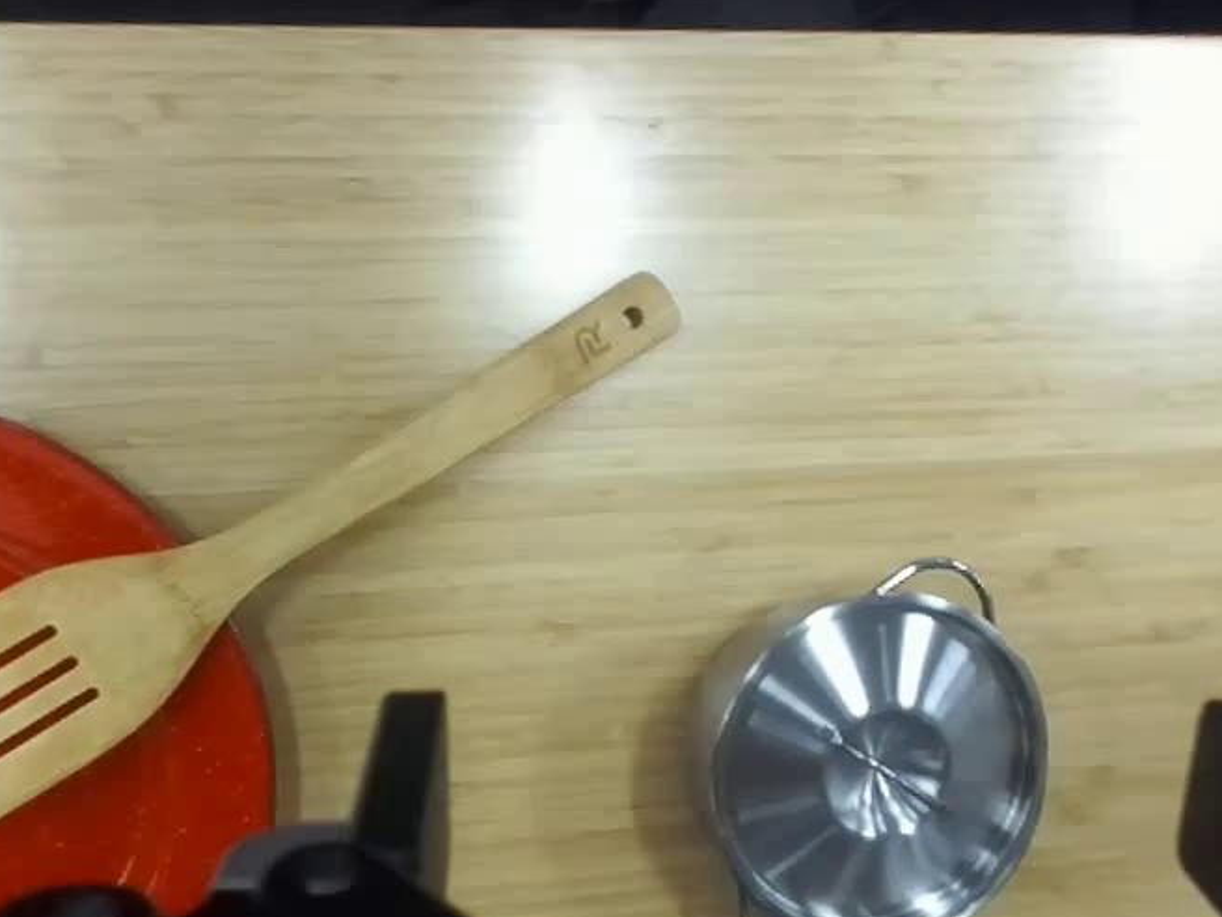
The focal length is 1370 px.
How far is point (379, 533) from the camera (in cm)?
47.0
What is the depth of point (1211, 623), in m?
0.54
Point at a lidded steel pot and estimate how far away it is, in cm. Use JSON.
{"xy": [883, 780], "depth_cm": 45.4}
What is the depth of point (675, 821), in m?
0.50
